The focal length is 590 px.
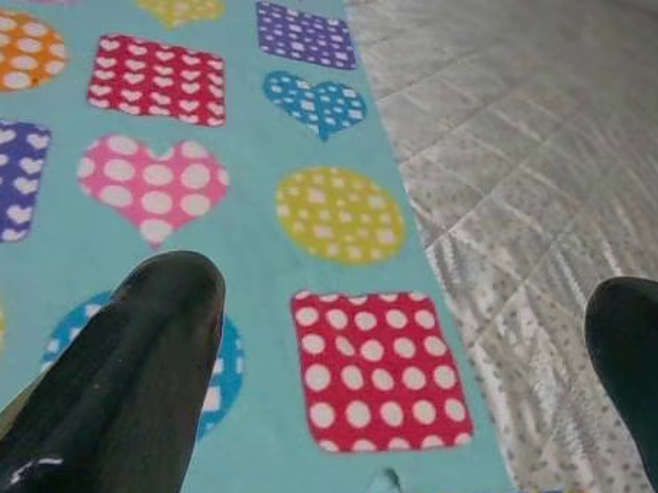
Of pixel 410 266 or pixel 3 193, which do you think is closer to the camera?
pixel 3 193

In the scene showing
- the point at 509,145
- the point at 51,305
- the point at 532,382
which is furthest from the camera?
the point at 509,145

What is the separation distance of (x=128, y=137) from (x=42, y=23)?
0.19m

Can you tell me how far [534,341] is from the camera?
0.54 m

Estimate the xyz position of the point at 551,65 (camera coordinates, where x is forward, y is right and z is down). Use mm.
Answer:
(1016, 392, -318)

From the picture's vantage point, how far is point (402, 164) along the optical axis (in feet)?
2.20

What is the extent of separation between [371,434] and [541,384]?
0.579ft

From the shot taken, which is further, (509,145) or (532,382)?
(509,145)

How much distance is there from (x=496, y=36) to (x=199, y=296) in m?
1.06

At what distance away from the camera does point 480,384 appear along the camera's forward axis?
48.6cm

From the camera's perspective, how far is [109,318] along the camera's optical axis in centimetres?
7.6

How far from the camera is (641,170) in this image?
2.770 ft

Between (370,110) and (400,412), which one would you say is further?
(370,110)

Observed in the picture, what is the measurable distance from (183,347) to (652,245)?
758 millimetres

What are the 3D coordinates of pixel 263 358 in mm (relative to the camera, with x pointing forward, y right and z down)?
(441, -48, 84)

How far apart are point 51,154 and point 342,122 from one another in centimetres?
31.1

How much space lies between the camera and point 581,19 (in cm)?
126.5

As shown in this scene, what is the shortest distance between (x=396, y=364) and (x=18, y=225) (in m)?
0.31

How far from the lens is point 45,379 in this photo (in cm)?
6.6

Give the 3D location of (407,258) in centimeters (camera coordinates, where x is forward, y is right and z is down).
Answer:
(56.1, 7.6, 1.2)

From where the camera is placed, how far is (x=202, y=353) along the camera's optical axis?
90 millimetres

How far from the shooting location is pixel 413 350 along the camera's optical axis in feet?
1.59

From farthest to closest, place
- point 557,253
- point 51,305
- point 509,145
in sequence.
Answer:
1. point 509,145
2. point 557,253
3. point 51,305
